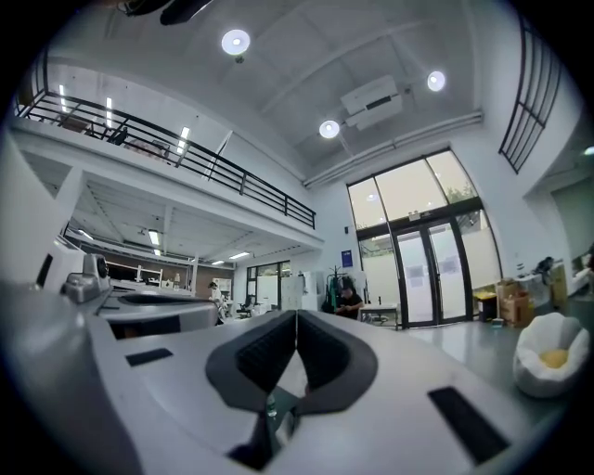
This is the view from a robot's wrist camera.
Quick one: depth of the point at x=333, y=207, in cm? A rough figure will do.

430

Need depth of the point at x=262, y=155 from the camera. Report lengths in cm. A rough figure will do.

357

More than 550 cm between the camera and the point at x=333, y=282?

no

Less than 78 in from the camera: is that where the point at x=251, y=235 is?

no

